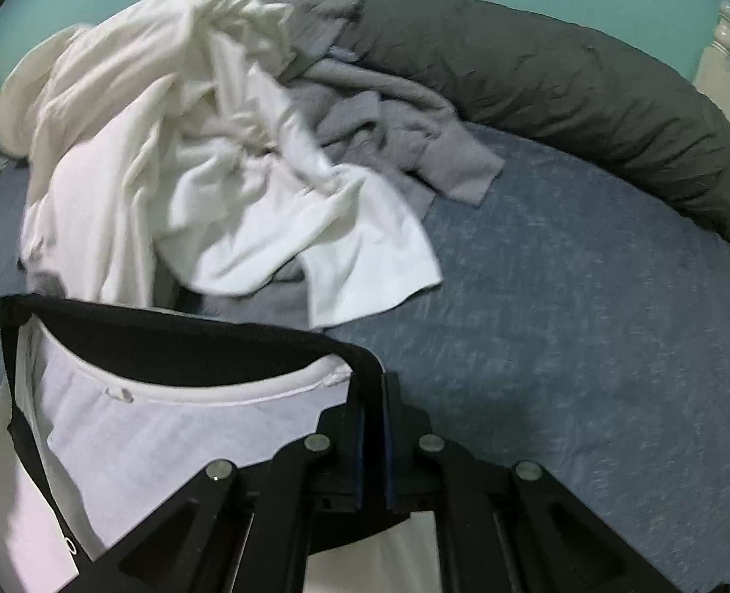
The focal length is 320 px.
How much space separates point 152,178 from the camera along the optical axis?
162 millimetres

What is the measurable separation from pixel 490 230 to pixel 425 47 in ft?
0.761

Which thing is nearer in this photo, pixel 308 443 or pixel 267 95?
pixel 308 443

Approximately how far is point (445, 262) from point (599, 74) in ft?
1.118

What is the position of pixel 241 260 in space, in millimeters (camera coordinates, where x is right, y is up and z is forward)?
(-84, 25, 202)

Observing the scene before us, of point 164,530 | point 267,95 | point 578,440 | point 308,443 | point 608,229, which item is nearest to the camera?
point 164,530

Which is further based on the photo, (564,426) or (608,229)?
(608,229)

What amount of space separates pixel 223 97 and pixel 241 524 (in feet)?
0.821

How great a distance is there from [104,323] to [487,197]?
0.311 meters

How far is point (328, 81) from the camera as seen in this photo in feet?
0.860

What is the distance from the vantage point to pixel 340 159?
0.246m

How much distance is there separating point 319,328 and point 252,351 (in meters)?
0.070

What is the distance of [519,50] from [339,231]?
0.322m

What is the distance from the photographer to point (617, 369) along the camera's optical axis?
18.3 cm

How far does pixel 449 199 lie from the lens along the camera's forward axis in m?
0.270

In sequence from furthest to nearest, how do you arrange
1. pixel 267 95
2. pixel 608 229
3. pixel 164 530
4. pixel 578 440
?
pixel 608 229
pixel 267 95
pixel 578 440
pixel 164 530

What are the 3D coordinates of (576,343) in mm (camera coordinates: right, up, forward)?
(158, -35, 197)

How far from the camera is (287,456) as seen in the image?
2.57 inches

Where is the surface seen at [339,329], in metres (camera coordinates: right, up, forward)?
(-0.016, -0.021, 0.198)

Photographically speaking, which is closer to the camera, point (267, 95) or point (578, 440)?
point (578, 440)

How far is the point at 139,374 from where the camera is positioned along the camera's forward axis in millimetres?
118

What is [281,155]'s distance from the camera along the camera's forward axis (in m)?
0.223

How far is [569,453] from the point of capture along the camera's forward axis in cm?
15.4
